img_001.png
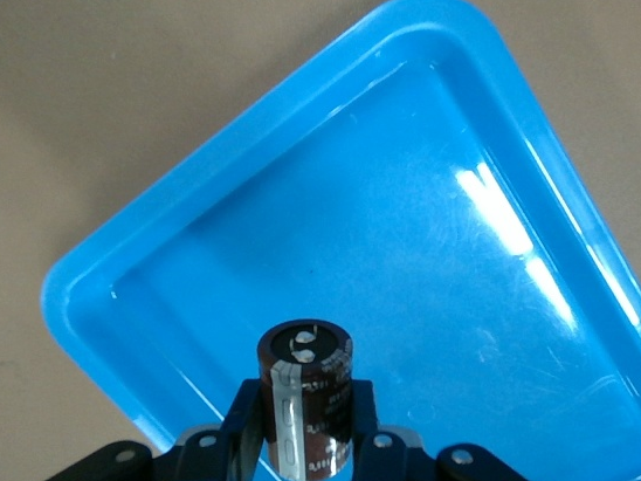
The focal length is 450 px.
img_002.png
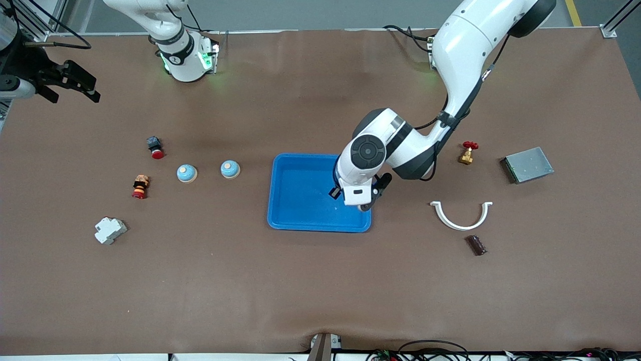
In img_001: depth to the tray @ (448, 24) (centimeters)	17.9
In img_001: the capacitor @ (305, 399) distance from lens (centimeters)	12.9
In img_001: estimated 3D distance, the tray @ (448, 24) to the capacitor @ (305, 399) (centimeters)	15.1
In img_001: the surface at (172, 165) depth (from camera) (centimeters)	24.1
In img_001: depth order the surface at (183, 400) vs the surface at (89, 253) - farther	surface at (183, 400)
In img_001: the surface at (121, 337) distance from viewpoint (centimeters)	25.9
